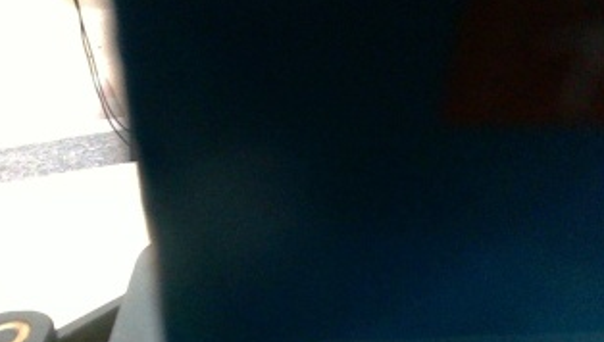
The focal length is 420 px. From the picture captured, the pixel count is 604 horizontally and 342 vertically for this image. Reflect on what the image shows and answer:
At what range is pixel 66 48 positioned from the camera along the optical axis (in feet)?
4.414

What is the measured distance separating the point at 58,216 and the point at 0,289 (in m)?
0.090

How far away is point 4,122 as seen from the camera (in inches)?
53.81

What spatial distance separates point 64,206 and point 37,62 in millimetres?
1185

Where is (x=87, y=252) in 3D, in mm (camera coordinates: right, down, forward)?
(-198, 75, 372)

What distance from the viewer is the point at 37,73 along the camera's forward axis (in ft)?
4.394

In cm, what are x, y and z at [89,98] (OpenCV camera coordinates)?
(-79.6, -27.0, 149.4)

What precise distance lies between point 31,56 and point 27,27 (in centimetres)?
9.9

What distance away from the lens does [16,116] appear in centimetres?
137.7

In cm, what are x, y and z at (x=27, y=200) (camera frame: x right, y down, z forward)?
(-27.8, 3.0, 40.3)

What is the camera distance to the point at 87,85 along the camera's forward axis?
146.3 centimetres

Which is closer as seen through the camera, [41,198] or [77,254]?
[77,254]

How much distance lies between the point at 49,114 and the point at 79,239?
1.301 metres

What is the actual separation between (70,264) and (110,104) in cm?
133.5

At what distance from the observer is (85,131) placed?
61.07 inches

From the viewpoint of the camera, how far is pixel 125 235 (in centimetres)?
39.8

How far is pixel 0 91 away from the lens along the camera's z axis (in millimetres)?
1303

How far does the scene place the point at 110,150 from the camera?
1.534m

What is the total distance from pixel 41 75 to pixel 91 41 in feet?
0.687
